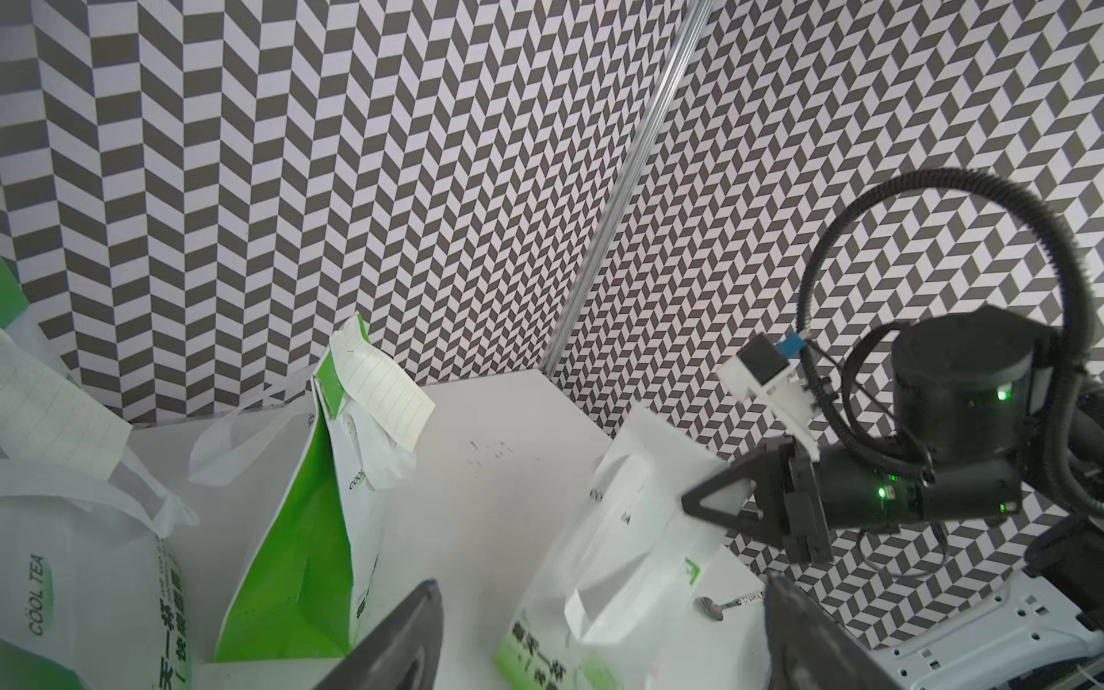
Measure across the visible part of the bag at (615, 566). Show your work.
True size ≈ 11.5 cm
Opposite edges: (558, 538), (689, 603)
Size in the image = sqrt((689 - 558)^2 + (603 - 538)^2) = 146 px
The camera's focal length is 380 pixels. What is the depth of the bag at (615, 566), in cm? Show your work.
Distance from the camera = focal length * true size / size in the image = 380 * 11.5 / 146 = 29.9 cm
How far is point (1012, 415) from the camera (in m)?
0.211
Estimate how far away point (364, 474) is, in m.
0.307
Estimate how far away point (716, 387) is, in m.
0.782
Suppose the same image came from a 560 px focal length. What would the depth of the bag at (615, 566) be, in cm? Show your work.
Distance from the camera = focal length * true size / size in the image = 560 * 11.5 / 146 = 44.1 cm
